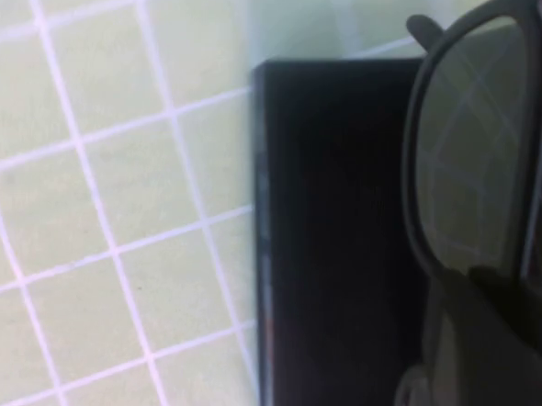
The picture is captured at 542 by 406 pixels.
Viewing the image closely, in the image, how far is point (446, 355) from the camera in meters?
0.109

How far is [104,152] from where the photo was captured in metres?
0.234

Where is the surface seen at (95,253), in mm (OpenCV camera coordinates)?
(-74, 21, 236)

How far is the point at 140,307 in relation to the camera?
238 millimetres

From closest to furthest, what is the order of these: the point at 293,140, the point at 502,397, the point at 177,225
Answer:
the point at 502,397
the point at 293,140
the point at 177,225

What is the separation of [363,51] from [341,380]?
0.138 metres

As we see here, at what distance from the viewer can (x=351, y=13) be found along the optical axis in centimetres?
24.2

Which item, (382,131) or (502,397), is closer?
(502,397)

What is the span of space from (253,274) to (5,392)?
0.380 ft

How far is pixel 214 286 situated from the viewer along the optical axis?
240mm

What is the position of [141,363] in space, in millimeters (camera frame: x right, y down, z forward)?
(-55, 69, 240)

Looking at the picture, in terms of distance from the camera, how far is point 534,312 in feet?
0.327

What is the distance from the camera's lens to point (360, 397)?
0.726 ft

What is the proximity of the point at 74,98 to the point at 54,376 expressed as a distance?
0.385 ft

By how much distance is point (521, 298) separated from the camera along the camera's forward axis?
0.340 feet

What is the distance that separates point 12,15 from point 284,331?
16.9 cm

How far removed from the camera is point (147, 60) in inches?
9.20

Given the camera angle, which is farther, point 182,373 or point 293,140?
point 182,373

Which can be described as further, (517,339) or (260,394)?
(260,394)

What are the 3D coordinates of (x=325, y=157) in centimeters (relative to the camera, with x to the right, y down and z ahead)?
(2.1, -1.8, 21.6)

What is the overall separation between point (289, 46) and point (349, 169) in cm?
6.2

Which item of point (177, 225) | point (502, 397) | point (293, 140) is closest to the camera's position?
point (502, 397)
